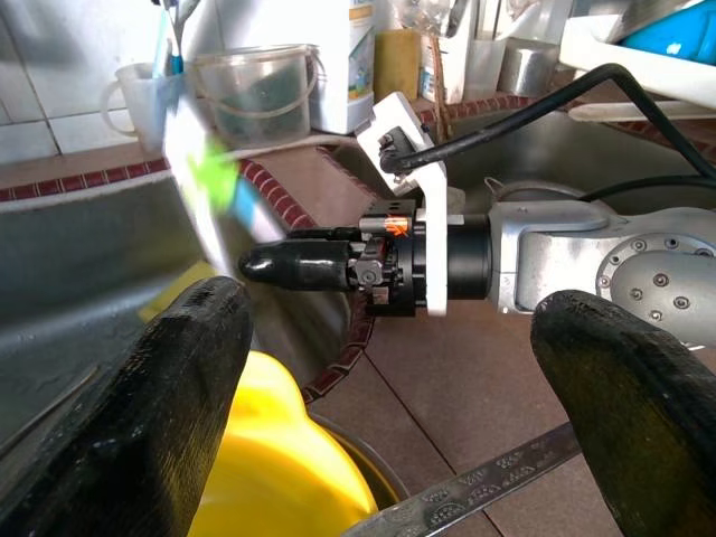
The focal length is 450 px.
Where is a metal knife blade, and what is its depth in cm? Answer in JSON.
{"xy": [470, 492], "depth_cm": 12.3}
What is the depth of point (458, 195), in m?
0.659
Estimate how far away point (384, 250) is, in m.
0.235
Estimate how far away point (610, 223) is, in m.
0.217
